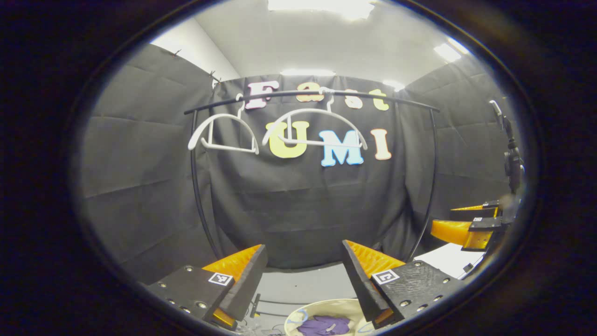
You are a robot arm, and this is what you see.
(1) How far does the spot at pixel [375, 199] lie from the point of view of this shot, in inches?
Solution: 41.9 inches
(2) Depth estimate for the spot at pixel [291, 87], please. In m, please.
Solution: 1.113 meters
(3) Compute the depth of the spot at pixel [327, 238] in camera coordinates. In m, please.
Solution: 1.057 meters
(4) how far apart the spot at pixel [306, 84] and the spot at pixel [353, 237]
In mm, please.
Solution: 1546 millimeters
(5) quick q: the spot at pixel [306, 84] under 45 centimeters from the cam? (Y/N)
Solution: N
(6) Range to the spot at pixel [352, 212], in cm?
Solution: 106.1 centimeters
